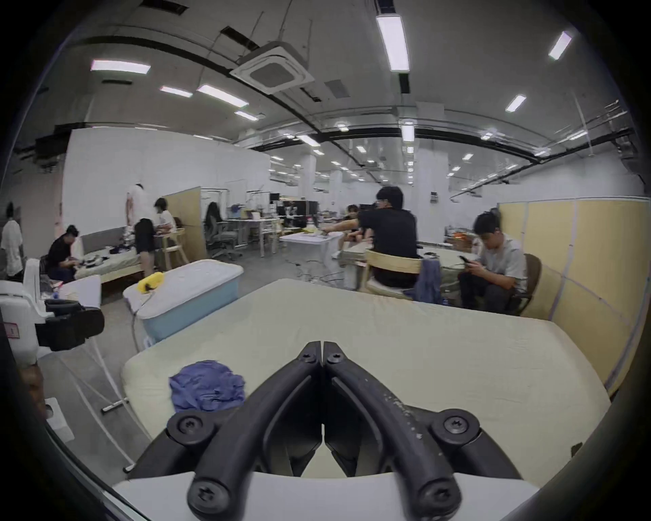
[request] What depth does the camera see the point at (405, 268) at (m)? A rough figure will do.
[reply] 1.1 m
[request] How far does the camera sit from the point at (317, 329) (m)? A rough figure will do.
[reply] 0.8 m
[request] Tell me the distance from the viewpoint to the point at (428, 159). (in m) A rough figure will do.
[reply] 5.3 m
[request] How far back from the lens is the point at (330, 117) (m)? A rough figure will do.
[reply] 5.7 m
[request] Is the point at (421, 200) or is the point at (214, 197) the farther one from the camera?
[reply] The point at (421, 200)
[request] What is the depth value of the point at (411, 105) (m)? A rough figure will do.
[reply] 5.1 m
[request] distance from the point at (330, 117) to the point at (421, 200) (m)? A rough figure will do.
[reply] 4.4 m
